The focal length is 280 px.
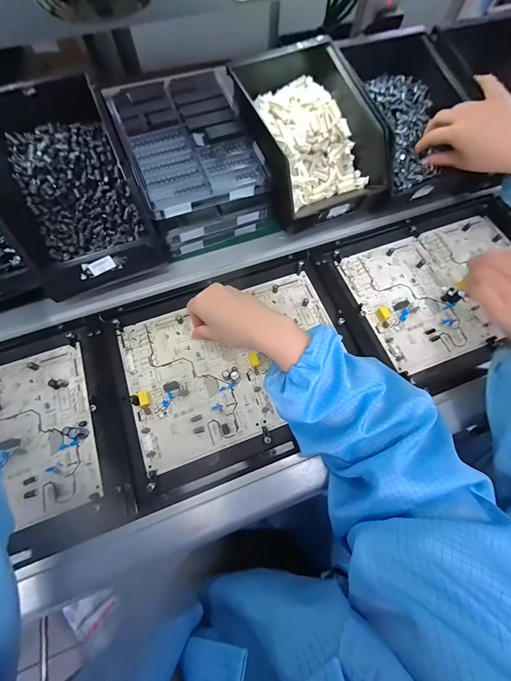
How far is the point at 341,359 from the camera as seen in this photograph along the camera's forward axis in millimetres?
286

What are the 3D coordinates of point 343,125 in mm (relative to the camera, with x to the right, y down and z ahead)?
(130, -317, 415)

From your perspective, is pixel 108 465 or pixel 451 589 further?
pixel 108 465

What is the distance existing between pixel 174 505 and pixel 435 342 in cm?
39.4

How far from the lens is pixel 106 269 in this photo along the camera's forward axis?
367mm

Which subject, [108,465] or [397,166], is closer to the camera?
[108,465]

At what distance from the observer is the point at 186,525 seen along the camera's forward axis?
303mm

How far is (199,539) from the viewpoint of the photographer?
29.8 cm

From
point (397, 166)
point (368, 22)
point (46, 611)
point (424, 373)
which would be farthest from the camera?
point (368, 22)

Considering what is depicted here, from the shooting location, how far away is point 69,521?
0.309m

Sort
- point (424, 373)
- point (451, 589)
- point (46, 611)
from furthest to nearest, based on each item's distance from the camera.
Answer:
point (424, 373), point (46, 611), point (451, 589)

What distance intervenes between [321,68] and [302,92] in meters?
0.042

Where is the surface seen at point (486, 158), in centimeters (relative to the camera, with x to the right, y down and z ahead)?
(31.1, -24.4, 37.9)

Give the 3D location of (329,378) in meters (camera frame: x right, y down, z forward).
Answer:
(0.074, 0.038, 0.282)

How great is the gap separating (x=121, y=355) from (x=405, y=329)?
0.396 metres

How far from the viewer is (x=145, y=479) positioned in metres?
0.325

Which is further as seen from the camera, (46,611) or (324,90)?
(324,90)

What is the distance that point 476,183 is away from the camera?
43.5cm

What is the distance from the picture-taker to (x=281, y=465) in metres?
0.331

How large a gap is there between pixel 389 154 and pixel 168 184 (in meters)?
0.298

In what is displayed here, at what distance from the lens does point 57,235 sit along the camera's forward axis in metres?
0.388

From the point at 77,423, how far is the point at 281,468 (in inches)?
9.98

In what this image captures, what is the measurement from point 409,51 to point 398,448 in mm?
580
